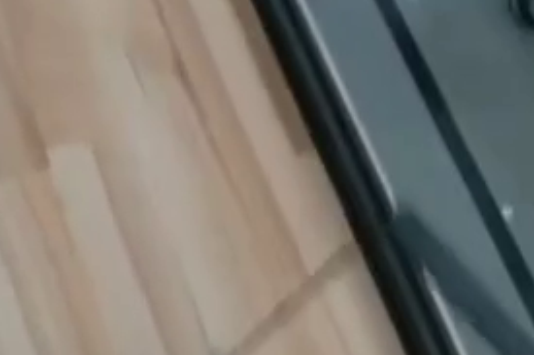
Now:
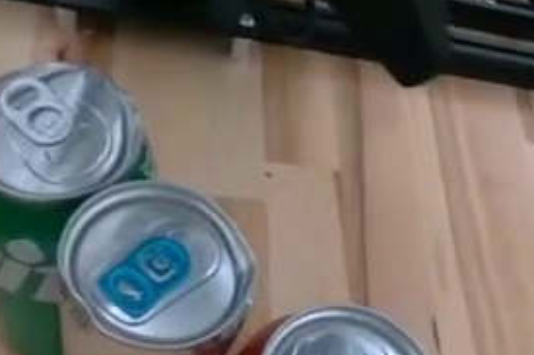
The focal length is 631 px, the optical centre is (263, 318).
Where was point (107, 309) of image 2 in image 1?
out of view
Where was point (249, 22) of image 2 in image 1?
out of view
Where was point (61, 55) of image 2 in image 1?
out of view
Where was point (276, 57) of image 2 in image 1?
out of view
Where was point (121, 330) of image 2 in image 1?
out of view
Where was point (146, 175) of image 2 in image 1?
out of view
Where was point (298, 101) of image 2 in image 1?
out of view
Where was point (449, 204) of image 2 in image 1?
out of view
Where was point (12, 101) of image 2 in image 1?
out of view
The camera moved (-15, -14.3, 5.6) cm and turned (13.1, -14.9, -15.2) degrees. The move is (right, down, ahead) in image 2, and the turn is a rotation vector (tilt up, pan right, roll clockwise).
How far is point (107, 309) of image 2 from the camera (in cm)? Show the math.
Same point in image 1: out of view, so can't triangulate
Depth ≈ 15.9 cm
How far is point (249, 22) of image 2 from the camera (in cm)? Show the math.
Same point in image 1: out of view, so can't triangulate
Depth ≈ 38.2 cm
